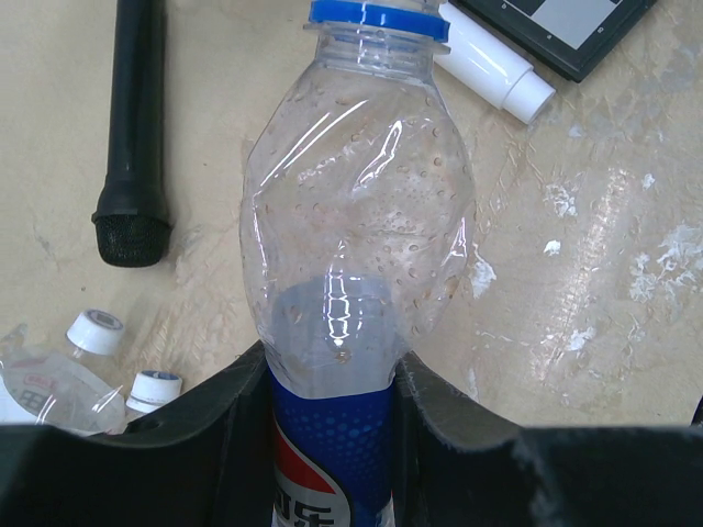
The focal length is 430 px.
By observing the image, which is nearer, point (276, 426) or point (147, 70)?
point (276, 426)

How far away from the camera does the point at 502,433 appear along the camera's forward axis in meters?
0.07

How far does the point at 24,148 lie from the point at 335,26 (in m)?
0.40

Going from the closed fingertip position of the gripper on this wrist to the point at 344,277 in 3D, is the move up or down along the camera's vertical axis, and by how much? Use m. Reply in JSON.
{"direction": "up", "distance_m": 0.022}

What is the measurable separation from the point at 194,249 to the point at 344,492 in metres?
0.26

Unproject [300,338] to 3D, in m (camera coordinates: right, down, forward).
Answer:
(-0.012, 0.015, 0.089)

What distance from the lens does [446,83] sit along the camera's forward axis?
29.4 cm

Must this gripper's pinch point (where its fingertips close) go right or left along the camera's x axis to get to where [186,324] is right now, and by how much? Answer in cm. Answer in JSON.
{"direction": "left", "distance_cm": 11.8}

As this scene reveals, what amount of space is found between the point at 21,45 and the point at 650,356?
0.55 metres

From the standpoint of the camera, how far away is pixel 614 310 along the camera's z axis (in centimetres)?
25.8

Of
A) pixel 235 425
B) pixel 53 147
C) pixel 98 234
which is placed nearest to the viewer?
pixel 235 425

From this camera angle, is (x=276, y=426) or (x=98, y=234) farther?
(x=98, y=234)

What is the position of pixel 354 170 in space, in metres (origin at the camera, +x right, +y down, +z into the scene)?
(-0.001, -0.019, 0.085)

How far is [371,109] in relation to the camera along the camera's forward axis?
8.4cm

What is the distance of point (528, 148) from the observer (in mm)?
279

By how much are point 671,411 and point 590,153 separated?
0.16 metres

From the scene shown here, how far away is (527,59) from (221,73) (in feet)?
0.74

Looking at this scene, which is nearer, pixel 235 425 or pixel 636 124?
pixel 235 425

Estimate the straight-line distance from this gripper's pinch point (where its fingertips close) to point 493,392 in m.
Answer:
0.16

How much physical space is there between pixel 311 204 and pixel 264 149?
0.02m

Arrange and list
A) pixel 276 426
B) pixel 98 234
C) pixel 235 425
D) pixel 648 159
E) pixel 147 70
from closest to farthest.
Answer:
pixel 235 425
pixel 276 426
pixel 648 159
pixel 98 234
pixel 147 70

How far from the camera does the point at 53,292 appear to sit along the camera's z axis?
13.37 inches

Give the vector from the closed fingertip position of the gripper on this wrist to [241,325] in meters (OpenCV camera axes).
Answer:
(-0.075, 0.017, 0.156)

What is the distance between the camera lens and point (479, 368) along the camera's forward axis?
0.27 m

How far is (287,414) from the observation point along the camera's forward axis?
0.320 ft

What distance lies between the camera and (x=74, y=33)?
1.198 ft

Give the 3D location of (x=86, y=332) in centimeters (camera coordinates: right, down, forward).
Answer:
(-17.3, 4.1, 26.9)
